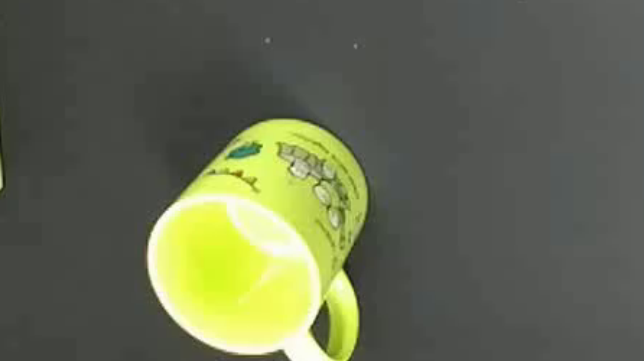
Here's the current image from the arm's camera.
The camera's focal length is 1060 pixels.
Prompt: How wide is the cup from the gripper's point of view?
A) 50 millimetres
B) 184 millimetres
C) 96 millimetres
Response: C)

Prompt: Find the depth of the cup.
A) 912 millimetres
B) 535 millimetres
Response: B)

